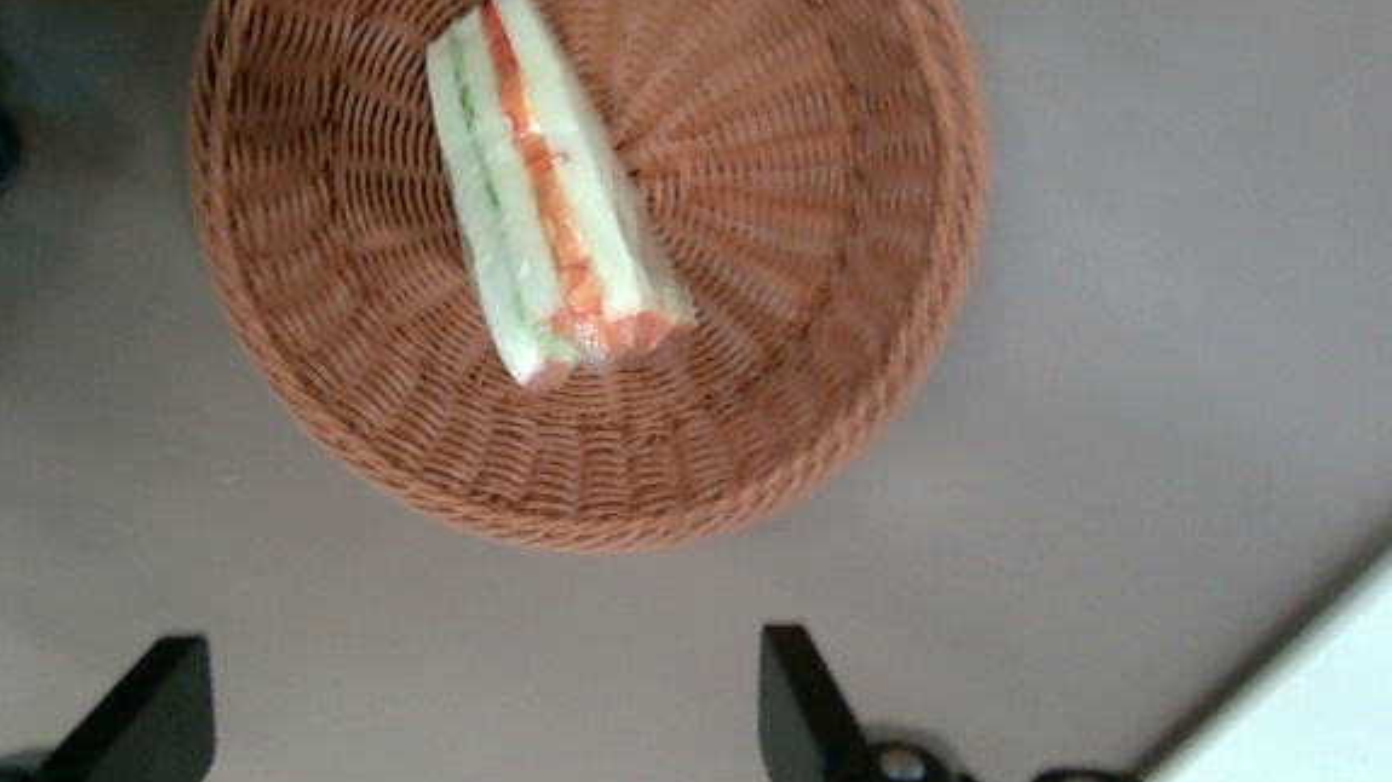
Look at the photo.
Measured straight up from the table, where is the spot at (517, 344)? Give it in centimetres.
12.6

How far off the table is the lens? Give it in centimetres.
39.3

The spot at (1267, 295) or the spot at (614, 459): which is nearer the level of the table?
spot at (1267, 295)

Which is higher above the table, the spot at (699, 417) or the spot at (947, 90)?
spot at (947, 90)

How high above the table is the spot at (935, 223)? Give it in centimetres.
4.9

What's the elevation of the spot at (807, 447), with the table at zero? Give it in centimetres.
5.3

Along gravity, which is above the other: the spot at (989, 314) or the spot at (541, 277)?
spot at (541, 277)

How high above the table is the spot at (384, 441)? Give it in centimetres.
4.2

